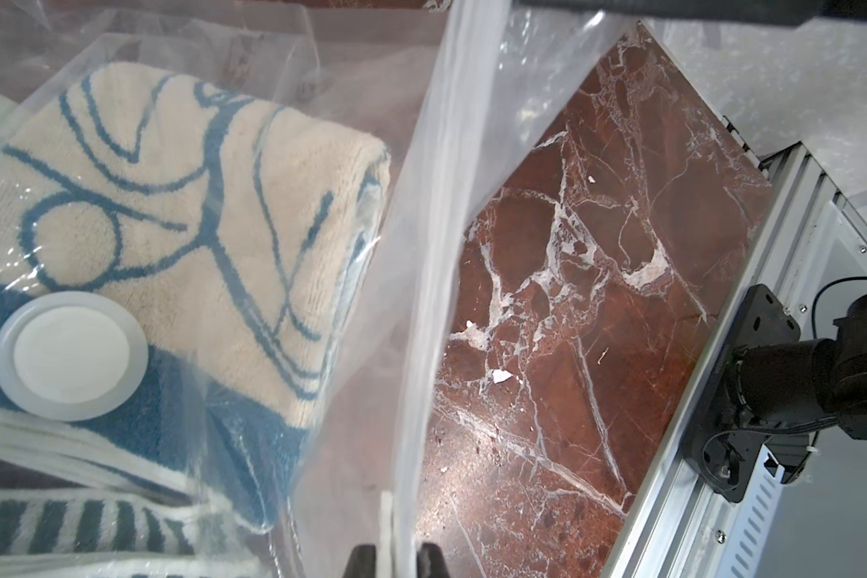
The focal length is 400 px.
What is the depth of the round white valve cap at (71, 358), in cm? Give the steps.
Real span ≈ 5.3 cm
Endpoints: (71, 291), (71, 422)
Span in pixels = 422 − 291 = 131 px
Distance from the camera = focal length × real span / span in pixels = 400 × 5.3 / 131 = 16.2 cm
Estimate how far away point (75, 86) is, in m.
0.184
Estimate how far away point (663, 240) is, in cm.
37.5
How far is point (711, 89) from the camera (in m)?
0.487
